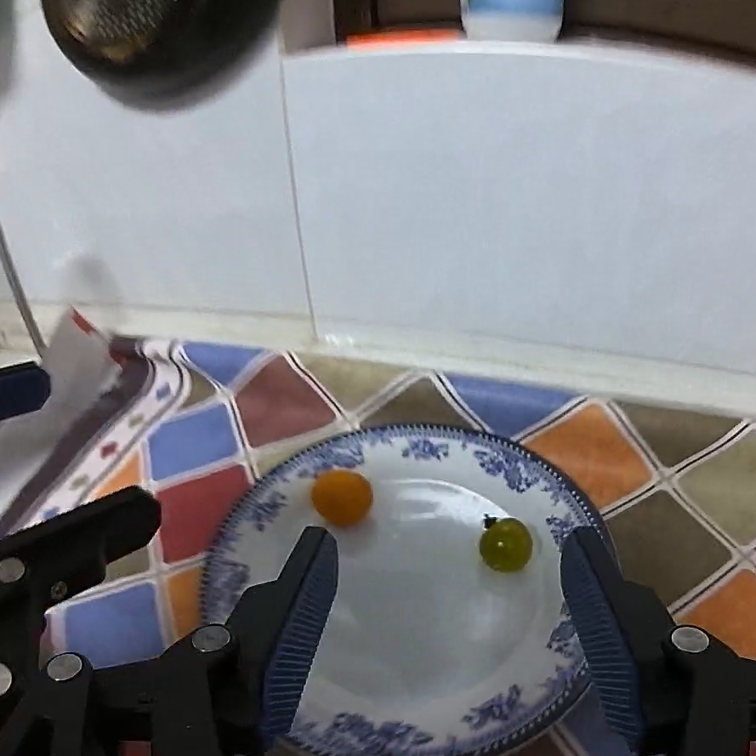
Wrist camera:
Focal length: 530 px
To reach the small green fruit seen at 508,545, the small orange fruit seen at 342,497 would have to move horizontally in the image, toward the right.
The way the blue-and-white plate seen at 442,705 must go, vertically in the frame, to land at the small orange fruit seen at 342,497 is up.
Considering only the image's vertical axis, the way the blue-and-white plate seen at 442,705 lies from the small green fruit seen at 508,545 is down.
